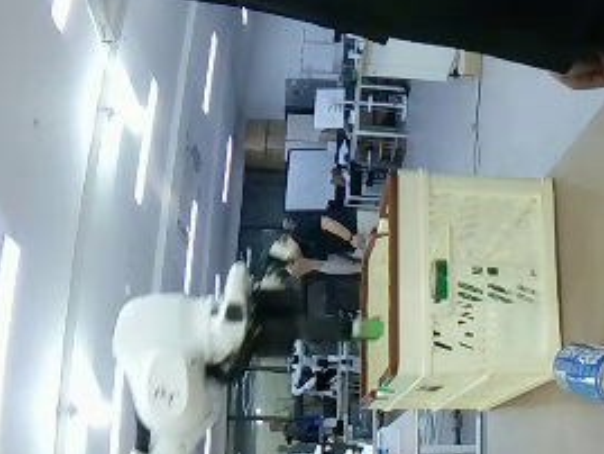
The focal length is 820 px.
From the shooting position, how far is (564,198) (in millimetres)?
928

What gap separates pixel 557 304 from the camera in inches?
33.60

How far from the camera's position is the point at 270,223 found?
4.756 meters

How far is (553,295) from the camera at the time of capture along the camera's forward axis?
836 mm

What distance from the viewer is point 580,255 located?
859 mm

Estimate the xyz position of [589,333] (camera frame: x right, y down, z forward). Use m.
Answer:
(0.293, 0.107, 0.795)

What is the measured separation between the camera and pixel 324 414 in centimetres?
438.3

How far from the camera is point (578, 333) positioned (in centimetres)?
81.6

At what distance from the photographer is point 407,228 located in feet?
2.782

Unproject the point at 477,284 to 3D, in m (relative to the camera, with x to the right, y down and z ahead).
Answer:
(0.181, 0.058, 0.833)

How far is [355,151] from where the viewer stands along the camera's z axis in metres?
4.791
